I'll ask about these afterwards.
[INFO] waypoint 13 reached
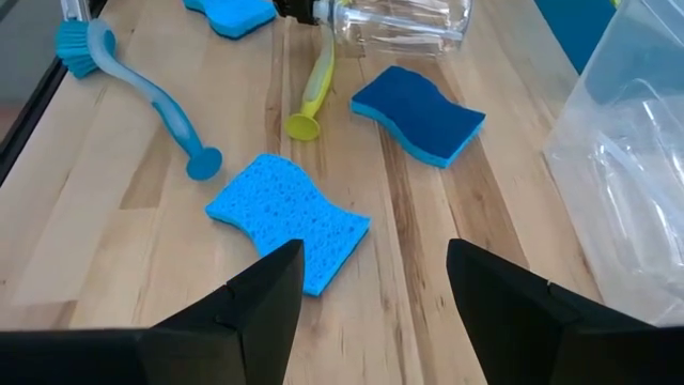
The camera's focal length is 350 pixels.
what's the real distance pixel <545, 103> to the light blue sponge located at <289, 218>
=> Somewhere around 0.268 m.
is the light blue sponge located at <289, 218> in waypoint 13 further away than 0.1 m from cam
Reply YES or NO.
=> YES
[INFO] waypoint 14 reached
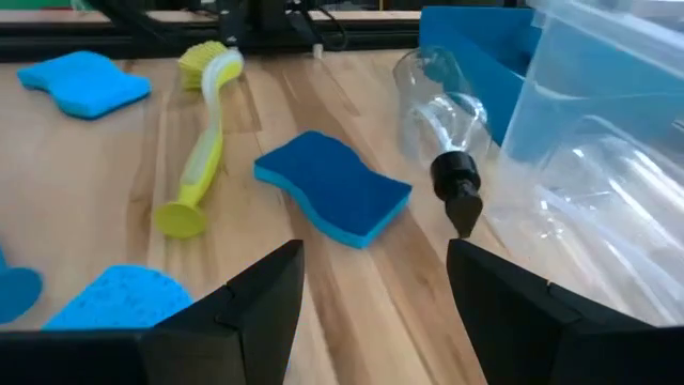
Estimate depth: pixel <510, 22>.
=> I'd say 0.487 m.
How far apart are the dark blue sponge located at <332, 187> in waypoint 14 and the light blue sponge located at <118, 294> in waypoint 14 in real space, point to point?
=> That's roughly 0.142 m.
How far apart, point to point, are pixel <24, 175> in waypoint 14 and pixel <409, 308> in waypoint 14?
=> I'd say 0.285 m.
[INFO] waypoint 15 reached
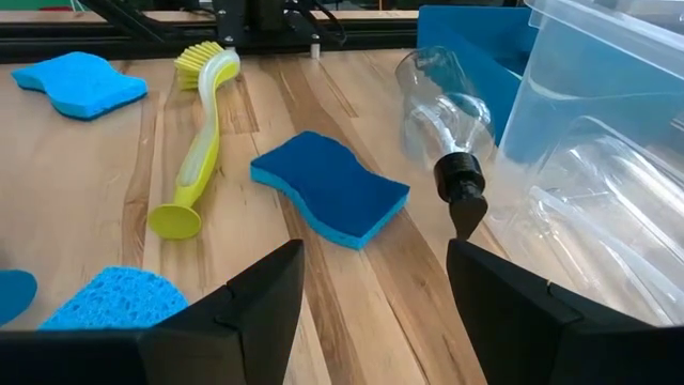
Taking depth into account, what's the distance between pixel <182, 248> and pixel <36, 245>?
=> Around 0.085 m, point to point.
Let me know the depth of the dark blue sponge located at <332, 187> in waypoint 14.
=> I'd say 0.251 m.
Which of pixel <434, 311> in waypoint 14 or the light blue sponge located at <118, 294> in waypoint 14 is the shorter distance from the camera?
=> That would be the light blue sponge located at <118, 294> in waypoint 14.
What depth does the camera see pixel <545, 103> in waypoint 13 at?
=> That's 0.330 m.
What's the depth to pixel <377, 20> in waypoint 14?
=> I'd say 0.537 m.
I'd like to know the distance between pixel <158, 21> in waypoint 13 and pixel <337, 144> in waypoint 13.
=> Straight line: 0.295 m.
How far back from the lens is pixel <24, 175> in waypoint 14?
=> Depth: 0.247 m.
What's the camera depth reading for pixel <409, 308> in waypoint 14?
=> It's 0.197 m away.
